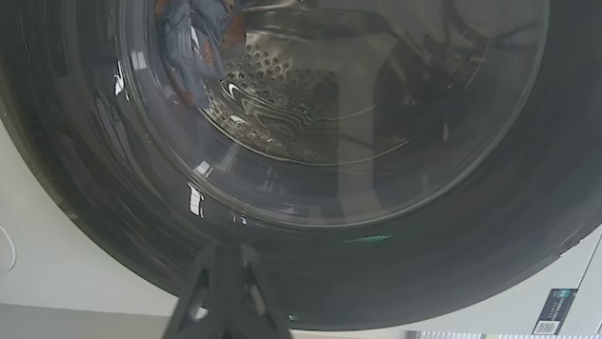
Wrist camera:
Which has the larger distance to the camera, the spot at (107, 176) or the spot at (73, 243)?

spot at (73, 243)

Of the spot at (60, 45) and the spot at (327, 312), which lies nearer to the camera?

spot at (60, 45)

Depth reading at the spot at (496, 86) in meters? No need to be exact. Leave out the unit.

0.35

